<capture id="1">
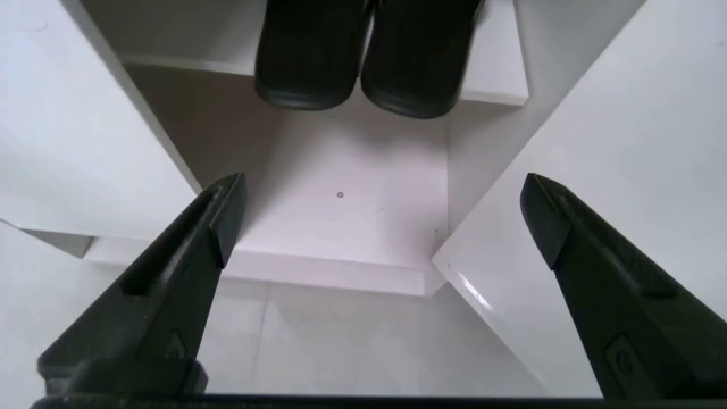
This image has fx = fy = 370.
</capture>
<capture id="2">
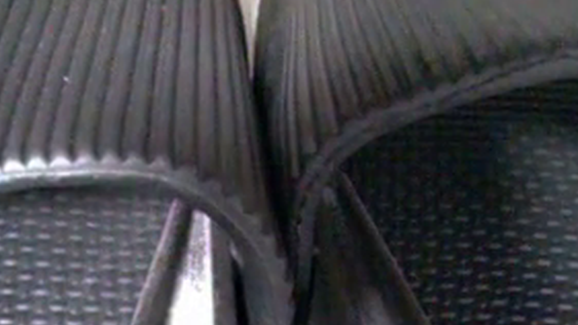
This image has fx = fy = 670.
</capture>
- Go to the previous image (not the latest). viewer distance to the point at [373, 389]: 17.9in
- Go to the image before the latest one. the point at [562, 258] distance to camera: 4.1in
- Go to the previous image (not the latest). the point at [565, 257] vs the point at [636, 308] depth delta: 1.1in
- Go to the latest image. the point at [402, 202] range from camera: 5.5in
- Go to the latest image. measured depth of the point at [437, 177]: 5.6in
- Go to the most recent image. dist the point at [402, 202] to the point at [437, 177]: 0.4in
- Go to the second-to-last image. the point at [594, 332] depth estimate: 3.5in
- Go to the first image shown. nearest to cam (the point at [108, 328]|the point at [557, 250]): The point at [108, 328]
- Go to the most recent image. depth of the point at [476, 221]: 5.5in
